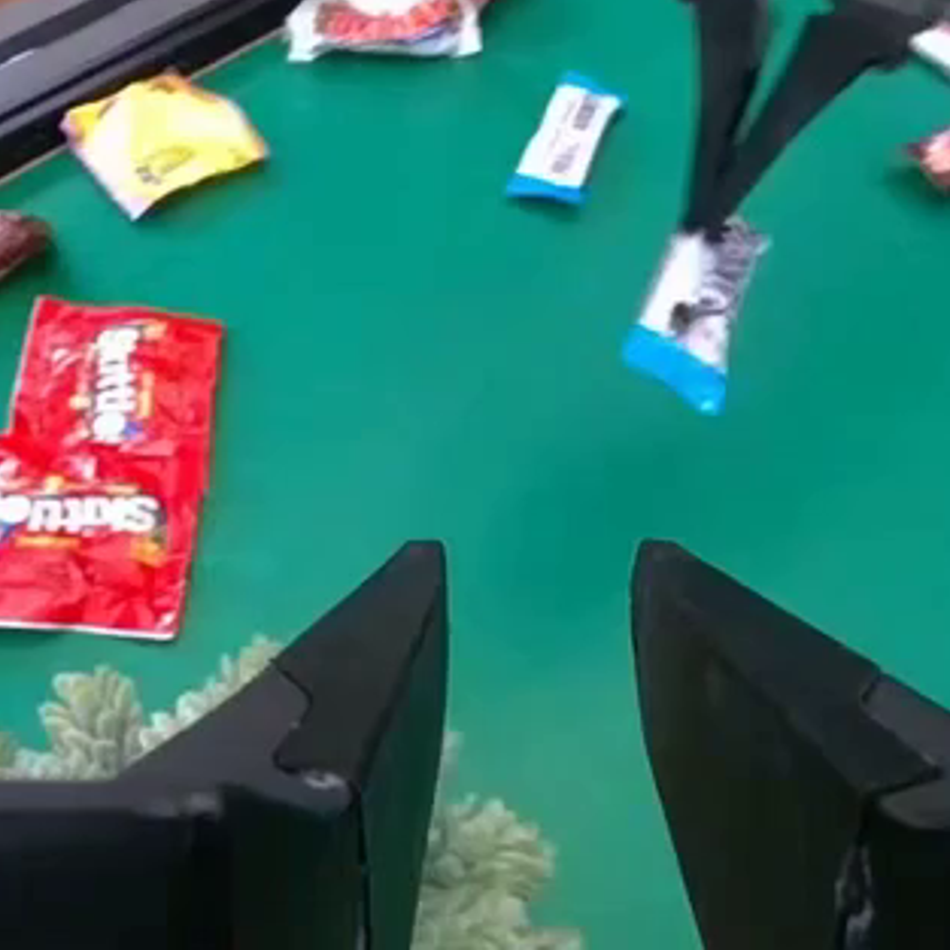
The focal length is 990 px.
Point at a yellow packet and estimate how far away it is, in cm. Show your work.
Location: (162, 135)
Opposite edges: (92, 169), (232, 104)
Size in the image = sqrt((232 - 92)^2 + (169 - 104)^2) = 154 px
Physical size ≈ 7.2 cm
Distance = focal length * physical size / size in the image = 990 * 7.2 / 154 = 46.3 cm
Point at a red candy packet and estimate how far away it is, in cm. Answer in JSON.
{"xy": [62, 526], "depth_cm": 31.8}
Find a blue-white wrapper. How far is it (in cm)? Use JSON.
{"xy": [675, 341], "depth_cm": 28.7}
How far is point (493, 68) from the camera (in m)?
0.51
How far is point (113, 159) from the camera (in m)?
0.43
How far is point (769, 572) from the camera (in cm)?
34.1
